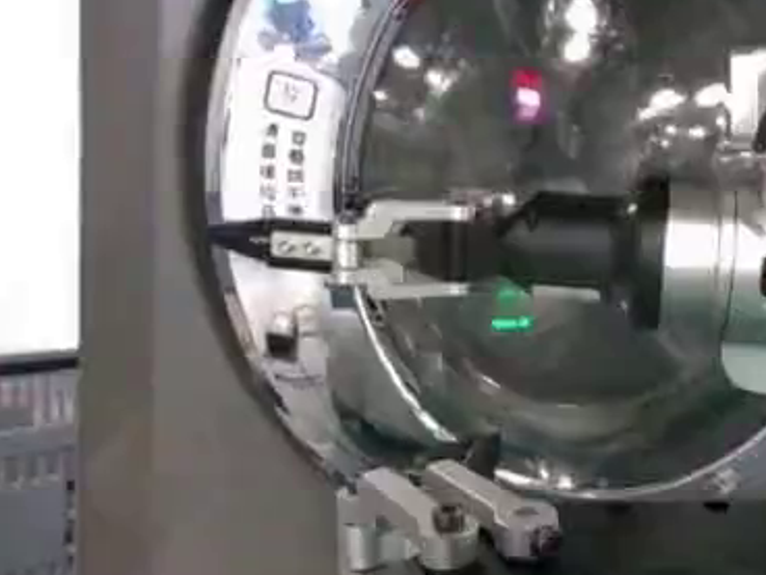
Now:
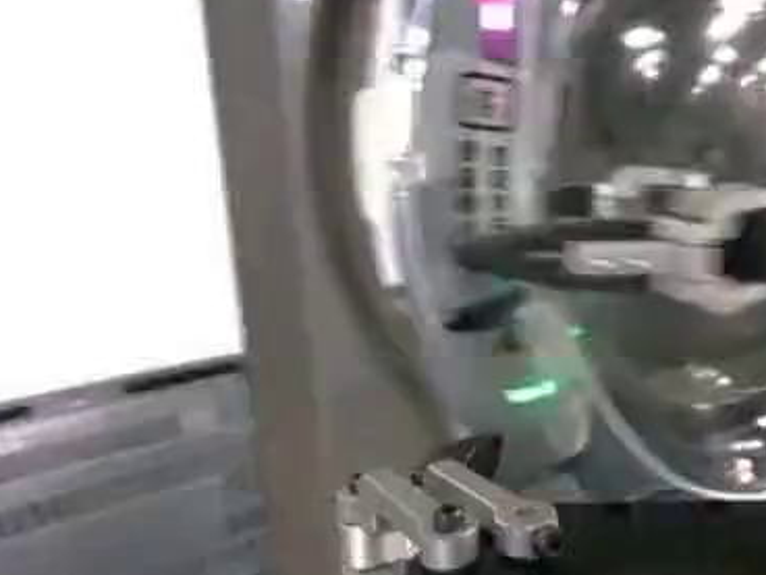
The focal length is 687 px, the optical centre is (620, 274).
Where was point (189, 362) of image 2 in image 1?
[54, 351]
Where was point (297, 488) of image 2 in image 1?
[121, 495]
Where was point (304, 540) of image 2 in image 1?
[120, 553]
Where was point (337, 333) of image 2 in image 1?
[189, 330]
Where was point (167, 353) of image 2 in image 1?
[28, 339]
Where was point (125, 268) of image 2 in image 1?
out of view
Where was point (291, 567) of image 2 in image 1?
out of view
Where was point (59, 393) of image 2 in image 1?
out of view
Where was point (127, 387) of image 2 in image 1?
out of view
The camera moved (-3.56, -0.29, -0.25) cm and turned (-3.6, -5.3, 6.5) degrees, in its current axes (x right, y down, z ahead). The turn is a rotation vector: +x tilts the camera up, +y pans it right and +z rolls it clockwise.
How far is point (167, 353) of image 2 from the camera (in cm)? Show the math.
In image 1: (28, 339)
Lens distortion: small
Without the rotation = (28, 339) rotated by (3.6, 5.3, -6.5) degrees = (142, 351)
Shift in x = 142 - 167 = -25 px
Pixels from centre = 142 - 620 = -478 px
Depth = (focal length × move right - pixels from centre × move ahead) / shift = (687 × (-3.56) - (-478) × (-0.25)) / (-25) = (-2445.72 - 119.5) / (-25) = -2565.22 / (-25) = 102.6 cm
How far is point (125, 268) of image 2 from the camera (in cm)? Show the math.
In image 1: out of view, so can't triangulate
Depth ≈ 97.8 cm
